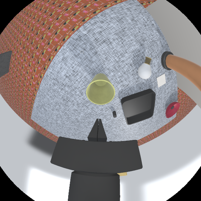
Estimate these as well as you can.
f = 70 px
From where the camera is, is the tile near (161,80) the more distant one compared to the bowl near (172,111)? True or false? False.
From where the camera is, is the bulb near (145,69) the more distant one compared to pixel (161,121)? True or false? False.
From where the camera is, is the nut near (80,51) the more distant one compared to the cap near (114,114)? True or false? False.
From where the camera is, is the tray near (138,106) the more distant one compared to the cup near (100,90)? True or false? True.
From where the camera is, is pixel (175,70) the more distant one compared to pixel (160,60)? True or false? False.
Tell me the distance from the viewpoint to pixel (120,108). ~37.4cm.
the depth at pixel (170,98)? ~33.1cm.
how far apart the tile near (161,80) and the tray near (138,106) ~18.3cm.
